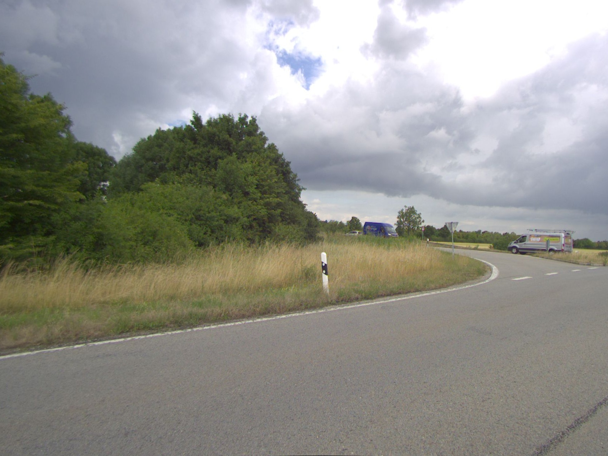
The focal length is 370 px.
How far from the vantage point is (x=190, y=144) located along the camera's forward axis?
2766cm

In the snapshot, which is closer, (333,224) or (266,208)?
(266,208)

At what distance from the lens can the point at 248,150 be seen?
26.8 meters

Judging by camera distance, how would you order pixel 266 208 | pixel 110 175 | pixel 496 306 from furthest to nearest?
pixel 110 175 > pixel 266 208 > pixel 496 306

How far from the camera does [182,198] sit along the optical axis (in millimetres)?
19703

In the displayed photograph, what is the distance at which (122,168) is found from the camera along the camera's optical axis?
3090 centimetres

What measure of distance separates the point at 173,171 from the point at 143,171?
4190 millimetres

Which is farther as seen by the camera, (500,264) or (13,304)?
(500,264)

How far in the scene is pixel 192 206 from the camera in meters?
19.1

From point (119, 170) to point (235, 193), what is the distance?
1288cm

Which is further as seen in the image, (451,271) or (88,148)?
(88,148)

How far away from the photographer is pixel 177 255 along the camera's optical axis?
1399 centimetres

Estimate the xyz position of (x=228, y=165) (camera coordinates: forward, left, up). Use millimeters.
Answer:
(23730, 4681, 3734)

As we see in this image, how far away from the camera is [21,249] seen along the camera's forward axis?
10.1 meters

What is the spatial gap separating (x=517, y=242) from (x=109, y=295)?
41241 mm

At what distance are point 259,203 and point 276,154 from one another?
677 centimetres

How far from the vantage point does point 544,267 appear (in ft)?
54.3

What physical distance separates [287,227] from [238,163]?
5.90m

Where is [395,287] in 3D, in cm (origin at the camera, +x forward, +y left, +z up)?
(973, -242, -151)

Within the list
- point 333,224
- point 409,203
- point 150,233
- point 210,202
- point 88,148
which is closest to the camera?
point 150,233

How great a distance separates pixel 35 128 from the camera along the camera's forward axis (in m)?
10.9

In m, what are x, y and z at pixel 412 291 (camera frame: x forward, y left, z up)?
(9.64, -2.84, -1.59)

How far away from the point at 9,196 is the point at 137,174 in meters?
19.0
